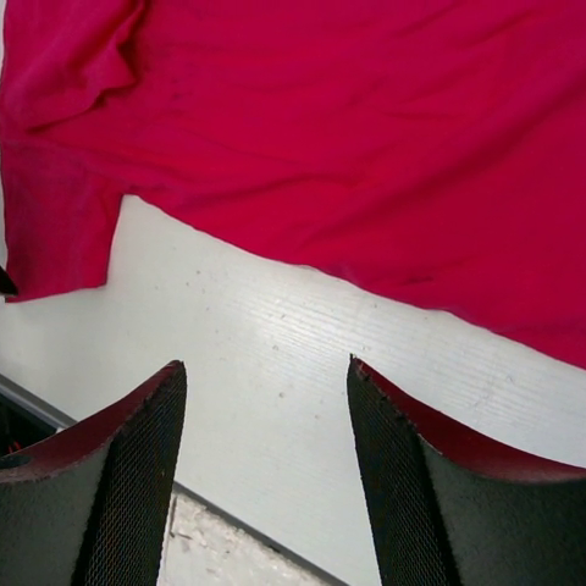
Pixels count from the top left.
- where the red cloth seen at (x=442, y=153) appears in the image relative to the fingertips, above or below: above
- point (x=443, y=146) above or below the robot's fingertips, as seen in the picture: above
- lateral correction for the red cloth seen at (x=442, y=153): right 10 cm
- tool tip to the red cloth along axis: 17 cm
